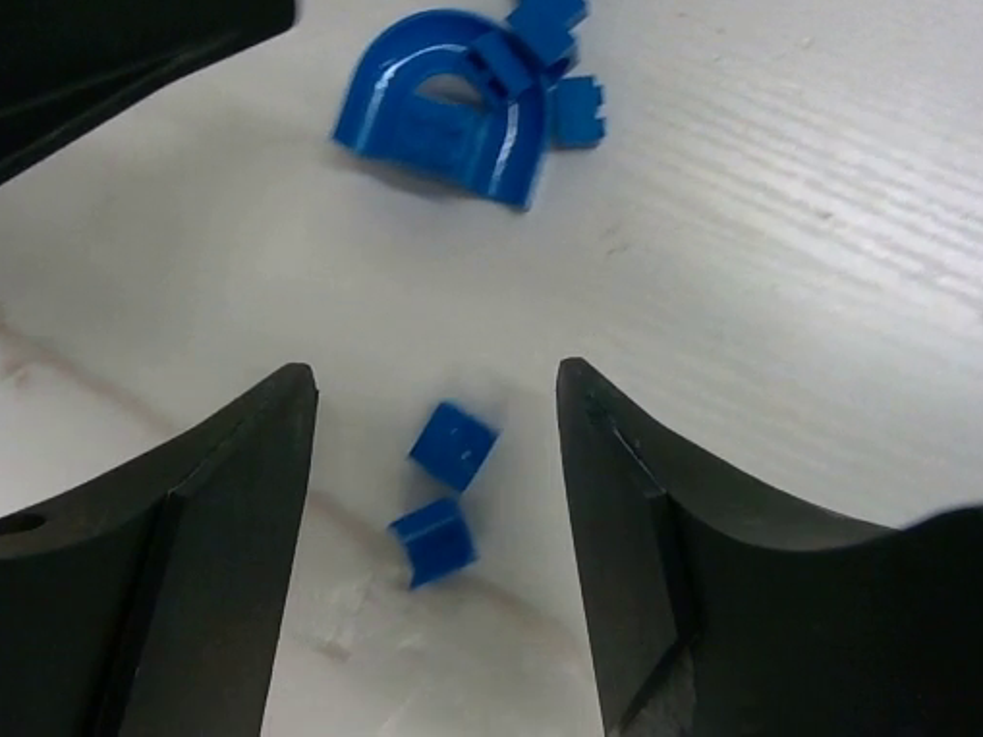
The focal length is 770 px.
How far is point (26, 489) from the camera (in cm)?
20.6
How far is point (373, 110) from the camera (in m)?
0.180
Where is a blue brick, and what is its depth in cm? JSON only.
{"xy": [454, 442], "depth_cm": 18.2}
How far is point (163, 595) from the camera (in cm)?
7.5
